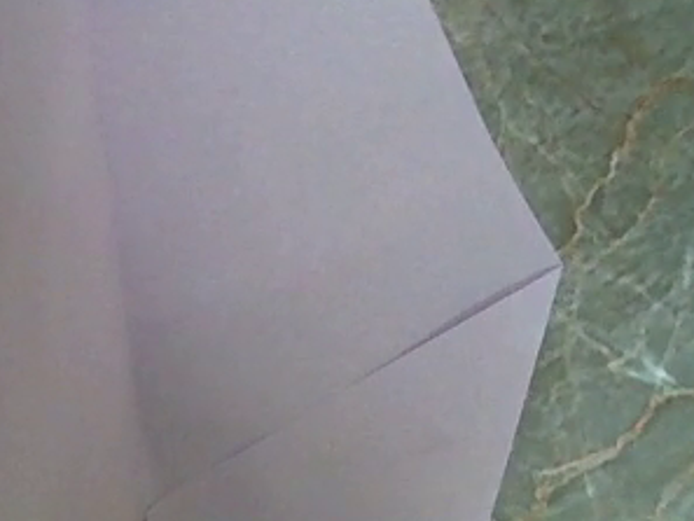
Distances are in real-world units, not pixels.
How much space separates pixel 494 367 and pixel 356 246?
0.02m

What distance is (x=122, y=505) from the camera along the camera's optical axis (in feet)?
0.29

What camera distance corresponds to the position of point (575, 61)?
0.10 m

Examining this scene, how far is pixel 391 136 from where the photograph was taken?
9.8 cm

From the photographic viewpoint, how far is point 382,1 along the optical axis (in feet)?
0.32

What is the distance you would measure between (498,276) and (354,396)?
0.77 inches

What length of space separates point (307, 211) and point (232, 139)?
1.1cm

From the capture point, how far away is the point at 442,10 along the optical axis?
101 millimetres

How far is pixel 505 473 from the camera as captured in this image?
100mm

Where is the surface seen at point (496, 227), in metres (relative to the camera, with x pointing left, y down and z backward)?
(-0.015, -0.003, -0.100)

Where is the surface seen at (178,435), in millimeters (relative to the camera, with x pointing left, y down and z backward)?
(17, 18, -92)

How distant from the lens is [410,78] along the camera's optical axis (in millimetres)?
99

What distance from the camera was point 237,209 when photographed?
0.09 meters

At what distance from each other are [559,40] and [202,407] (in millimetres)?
54

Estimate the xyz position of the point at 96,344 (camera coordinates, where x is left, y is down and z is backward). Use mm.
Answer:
(25, 8, -88)

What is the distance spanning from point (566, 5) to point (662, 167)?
0.02 m

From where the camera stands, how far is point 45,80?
0.09 m

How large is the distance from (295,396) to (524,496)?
1.04 inches
